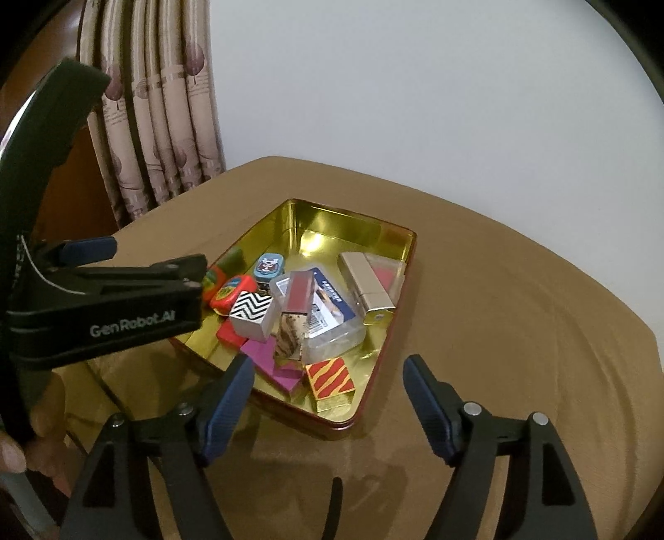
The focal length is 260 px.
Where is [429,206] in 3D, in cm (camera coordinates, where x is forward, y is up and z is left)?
(43.9, 14.2, -17.3)

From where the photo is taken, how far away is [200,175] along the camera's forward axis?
0.761 meters

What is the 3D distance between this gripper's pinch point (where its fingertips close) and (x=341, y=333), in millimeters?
66

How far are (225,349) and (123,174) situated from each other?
2.429ft

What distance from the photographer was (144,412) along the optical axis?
0.162 meters

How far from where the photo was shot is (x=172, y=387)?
0.186 m

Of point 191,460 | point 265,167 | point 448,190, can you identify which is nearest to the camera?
point 191,460

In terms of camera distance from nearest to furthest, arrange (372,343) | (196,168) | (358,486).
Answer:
(358,486), (372,343), (196,168)

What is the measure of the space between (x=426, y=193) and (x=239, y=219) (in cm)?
36.1

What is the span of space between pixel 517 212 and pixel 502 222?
0.122 ft

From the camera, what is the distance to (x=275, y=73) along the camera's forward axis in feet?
1.551

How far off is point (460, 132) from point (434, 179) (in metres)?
0.112

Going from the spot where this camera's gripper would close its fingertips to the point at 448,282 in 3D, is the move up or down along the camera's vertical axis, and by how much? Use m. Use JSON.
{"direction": "up", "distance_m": 0.039}

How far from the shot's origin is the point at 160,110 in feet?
1.723

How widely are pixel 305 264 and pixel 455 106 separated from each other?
375mm

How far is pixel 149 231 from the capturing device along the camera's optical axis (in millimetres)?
371

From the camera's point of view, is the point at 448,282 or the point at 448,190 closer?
the point at 448,282

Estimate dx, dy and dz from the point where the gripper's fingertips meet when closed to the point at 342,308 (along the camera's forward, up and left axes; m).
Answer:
(0.076, 0.017, -0.005)

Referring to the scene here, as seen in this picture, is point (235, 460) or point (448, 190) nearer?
point (235, 460)

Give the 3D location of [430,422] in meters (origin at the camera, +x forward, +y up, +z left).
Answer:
(0.077, -0.048, -0.033)

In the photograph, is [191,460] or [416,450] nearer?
[191,460]

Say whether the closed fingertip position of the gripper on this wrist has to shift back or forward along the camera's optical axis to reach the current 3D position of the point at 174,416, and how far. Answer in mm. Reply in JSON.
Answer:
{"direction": "back", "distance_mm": 64}

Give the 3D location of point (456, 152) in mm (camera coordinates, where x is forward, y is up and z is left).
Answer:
(383, 234, -217)

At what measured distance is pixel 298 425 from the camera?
0.583ft

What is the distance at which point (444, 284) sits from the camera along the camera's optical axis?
293 millimetres

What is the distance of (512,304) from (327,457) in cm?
27.3

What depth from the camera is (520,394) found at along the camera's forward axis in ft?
0.619
